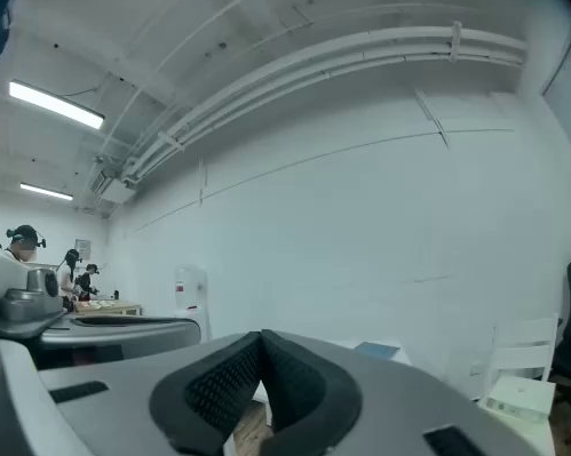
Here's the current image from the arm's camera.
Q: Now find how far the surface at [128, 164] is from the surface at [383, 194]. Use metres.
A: 3.40
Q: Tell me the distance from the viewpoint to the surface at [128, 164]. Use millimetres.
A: 2065
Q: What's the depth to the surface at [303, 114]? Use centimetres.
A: 165
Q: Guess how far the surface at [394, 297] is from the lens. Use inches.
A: 41
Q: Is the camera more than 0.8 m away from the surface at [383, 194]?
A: yes
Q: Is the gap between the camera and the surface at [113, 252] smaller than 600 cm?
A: yes
